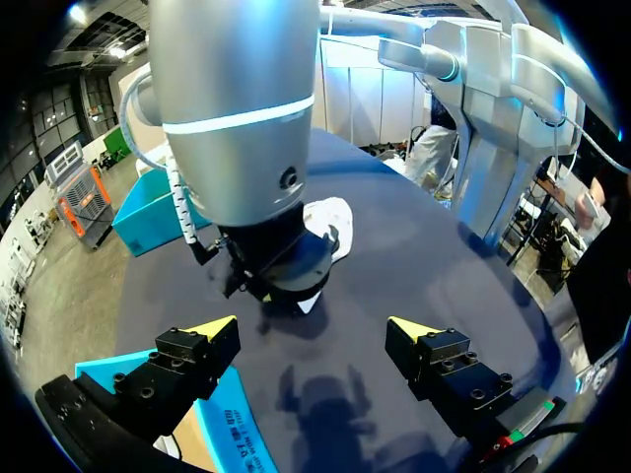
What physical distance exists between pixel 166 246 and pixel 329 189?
0.528m

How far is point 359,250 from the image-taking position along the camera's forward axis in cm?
44.5

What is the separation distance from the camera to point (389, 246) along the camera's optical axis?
1.458 feet

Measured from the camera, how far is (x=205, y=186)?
106mm

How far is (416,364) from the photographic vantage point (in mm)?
70

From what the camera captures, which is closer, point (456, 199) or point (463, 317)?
point (463, 317)

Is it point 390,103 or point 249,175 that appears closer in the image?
point 249,175

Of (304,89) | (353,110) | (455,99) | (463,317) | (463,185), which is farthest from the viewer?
(353,110)

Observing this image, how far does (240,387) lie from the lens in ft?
0.816

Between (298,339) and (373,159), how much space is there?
0.717 metres

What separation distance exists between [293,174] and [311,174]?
23.78 inches

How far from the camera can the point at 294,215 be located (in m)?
0.188

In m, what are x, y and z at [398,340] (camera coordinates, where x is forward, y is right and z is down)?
(0.091, 0.043, 0.050)

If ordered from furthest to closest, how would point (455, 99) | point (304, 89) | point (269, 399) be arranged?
point (455, 99)
point (269, 399)
point (304, 89)

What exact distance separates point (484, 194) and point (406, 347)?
2.790ft

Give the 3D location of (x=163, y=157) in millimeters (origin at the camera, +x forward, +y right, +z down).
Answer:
(1726, -1668, -934)

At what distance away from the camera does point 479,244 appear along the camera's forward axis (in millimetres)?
418

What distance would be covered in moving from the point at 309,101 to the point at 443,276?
41.8cm

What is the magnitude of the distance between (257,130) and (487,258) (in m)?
0.557

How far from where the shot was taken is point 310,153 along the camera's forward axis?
0.839 m

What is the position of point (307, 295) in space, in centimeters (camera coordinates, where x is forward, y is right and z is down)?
(18.5, -0.6, 4.9)

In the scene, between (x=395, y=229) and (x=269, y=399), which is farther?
(x=395, y=229)

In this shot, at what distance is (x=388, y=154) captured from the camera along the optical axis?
2.559 meters
